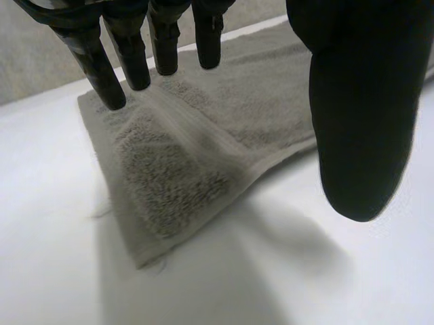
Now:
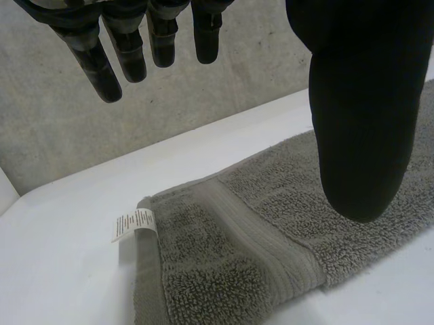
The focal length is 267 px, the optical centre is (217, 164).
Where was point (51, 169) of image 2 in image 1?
[13, 87]
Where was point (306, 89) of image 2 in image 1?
[277, 18]
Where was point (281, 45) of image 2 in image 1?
out of view
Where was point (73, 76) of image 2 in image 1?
out of view
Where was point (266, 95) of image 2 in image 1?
[237, 22]
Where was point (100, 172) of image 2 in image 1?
[67, 90]
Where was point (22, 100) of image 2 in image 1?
out of view
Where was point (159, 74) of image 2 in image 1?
out of view
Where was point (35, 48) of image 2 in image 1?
out of view
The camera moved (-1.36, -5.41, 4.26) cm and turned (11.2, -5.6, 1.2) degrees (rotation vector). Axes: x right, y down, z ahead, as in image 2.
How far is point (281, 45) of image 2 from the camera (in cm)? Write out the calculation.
In image 1: out of view, so can't triangulate
Depth ≈ 70.3 cm
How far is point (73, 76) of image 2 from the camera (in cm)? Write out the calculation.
In image 1: out of view, so can't triangulate
Depth ≈ 58.6 cm
